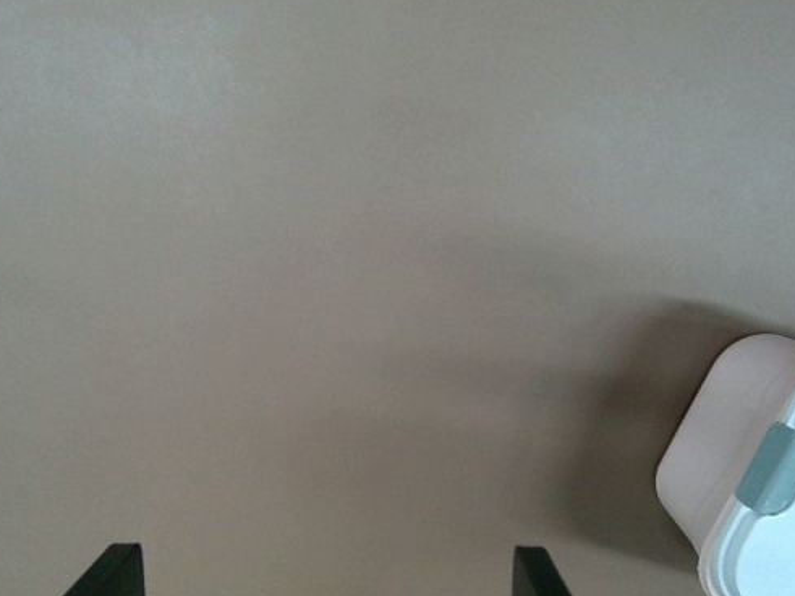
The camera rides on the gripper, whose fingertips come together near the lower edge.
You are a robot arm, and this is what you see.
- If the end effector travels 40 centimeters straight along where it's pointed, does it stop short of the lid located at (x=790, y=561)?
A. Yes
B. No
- B
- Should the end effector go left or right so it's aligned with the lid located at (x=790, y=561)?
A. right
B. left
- A
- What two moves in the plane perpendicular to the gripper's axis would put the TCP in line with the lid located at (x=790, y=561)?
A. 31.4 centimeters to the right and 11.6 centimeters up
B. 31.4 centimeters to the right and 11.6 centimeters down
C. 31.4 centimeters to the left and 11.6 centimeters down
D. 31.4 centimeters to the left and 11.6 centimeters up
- B
